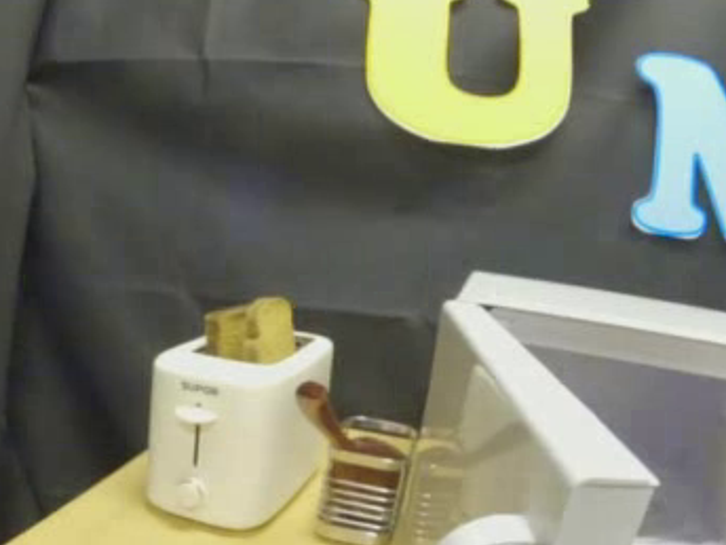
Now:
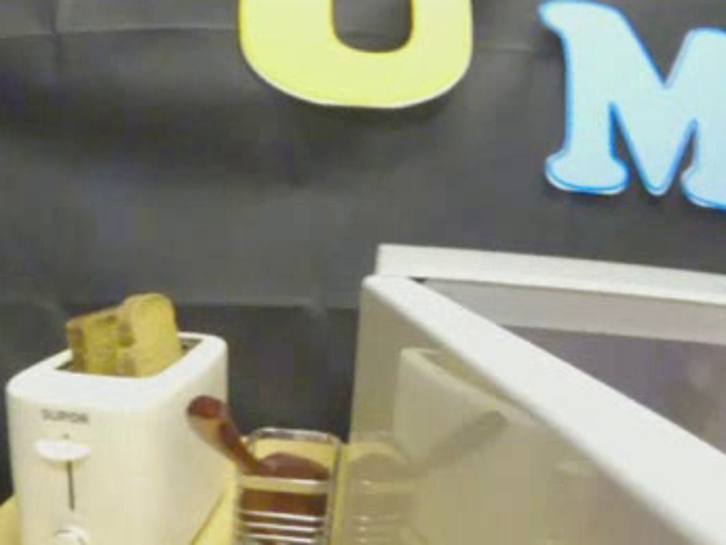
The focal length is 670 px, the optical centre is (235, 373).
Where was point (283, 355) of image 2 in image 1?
[379, 359]
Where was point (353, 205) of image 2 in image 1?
[456, 233]
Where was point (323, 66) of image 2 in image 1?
[438, 106]
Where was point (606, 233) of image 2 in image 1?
[682, 275]
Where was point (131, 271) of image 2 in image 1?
[256, 275]
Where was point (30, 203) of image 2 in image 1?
[174, 208]
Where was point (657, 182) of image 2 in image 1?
out of view
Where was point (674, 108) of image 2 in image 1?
out of view
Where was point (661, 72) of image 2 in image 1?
out of view
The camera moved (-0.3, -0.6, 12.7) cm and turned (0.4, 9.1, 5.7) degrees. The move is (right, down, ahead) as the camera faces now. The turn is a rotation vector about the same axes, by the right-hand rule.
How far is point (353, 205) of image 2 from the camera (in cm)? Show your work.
In image 1: (456, 233)
Lens distortion: too large to triangulate
Depth by eye ≈ 82.3 cm
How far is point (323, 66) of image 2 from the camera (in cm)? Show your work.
In image 1: (438, 106)
Lens distortion: too large to triangulate
Depth by eye ≈ 77.9 cm
